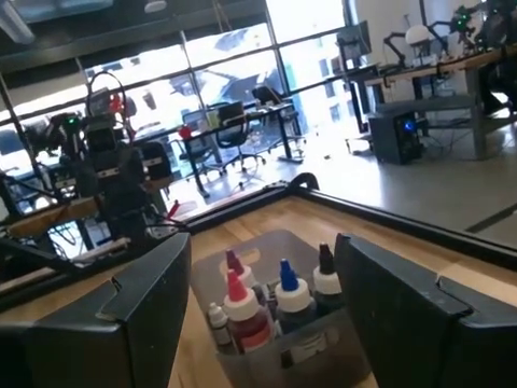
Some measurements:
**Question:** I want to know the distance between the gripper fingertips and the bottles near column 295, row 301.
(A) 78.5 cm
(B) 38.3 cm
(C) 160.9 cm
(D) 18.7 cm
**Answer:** (D) 18.7 cm

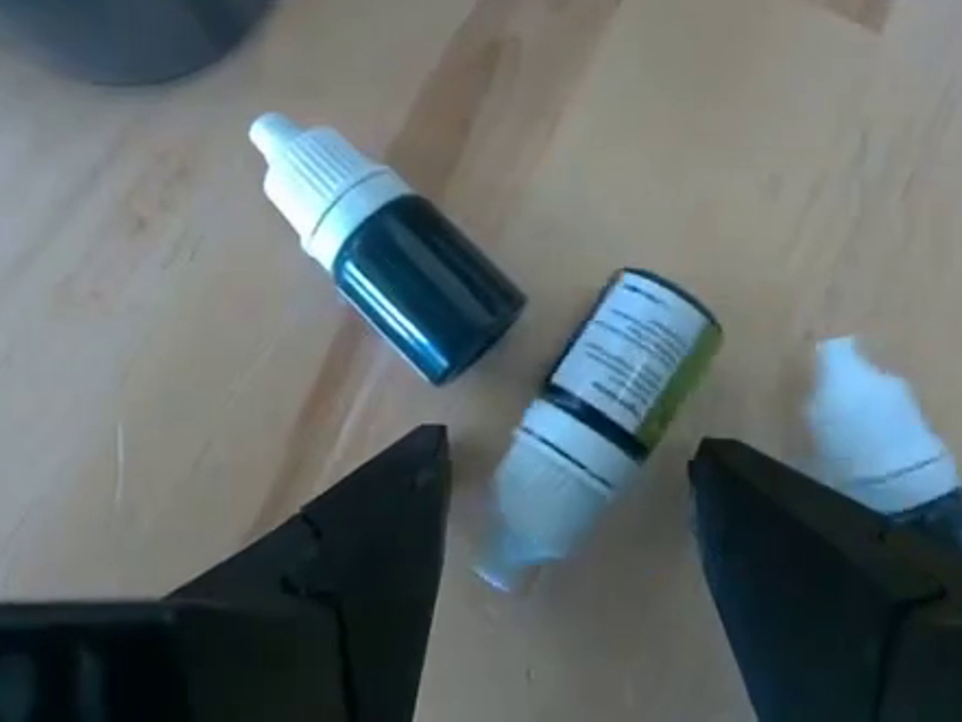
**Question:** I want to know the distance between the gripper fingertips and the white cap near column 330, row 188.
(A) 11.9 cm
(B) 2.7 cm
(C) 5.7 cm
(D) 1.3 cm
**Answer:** (C) 5.7 cm

